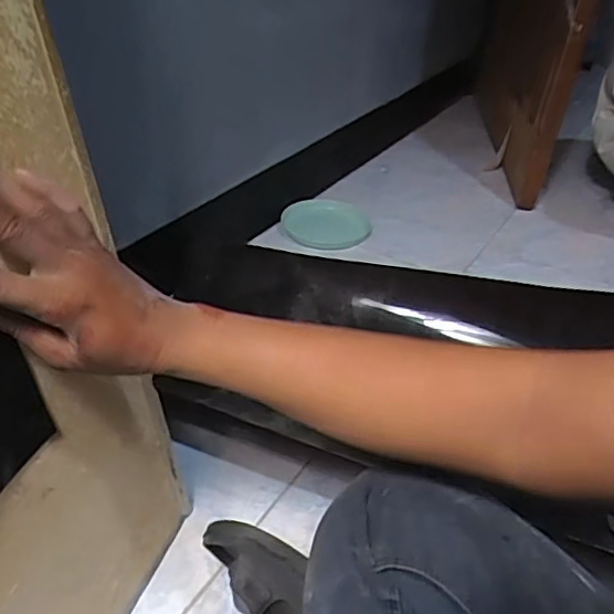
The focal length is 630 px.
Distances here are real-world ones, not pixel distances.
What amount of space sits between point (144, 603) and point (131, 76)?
901 millimetres

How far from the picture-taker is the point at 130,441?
58.9 cm

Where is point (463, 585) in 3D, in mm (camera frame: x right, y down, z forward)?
(103, 184, 412)

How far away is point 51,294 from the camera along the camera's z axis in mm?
385

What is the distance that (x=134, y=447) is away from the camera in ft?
1.957

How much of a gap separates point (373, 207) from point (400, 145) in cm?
48.6

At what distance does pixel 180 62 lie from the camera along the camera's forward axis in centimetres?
112.0

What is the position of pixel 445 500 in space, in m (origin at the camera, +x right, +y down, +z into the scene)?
(0.101, 0.142, 0.457)

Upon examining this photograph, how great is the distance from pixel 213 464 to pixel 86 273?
44.3 cm

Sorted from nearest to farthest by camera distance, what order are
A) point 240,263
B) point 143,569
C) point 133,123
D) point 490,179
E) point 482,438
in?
point 482,438 → point 143,569 → point 240,263 → point 133,123 → point 490,179

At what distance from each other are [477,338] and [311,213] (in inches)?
22.51

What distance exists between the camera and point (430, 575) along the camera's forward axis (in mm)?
416

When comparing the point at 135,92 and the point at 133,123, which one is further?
the point at 133,123

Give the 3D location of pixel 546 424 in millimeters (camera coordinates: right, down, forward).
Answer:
(150, 74, 393)

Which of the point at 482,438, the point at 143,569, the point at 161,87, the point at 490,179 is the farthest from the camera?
the point at 490,179

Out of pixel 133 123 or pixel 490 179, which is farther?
pixel 490 179

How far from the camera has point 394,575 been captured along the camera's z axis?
0.420 meters

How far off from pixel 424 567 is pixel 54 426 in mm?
293

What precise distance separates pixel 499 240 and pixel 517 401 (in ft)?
3.321

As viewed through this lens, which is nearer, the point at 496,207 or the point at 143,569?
the point at 143,569

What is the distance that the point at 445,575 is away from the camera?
1.365ft

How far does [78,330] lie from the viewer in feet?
1.305

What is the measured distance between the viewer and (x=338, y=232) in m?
1.285
